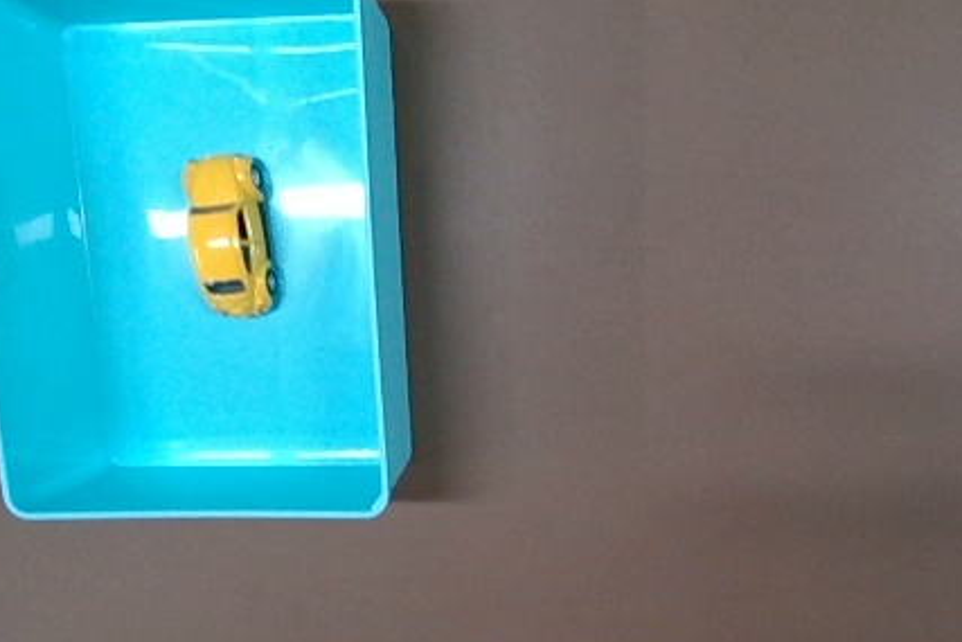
How long is the yellow car, as best you can tell? 0.104 metres
How wide should I open the fingers to get around the yellow car? 0.046 metres
What's the 3D distance the turquoise bin located at (98, 68) to the yellow car located at (224, 221)? 0.142 metres
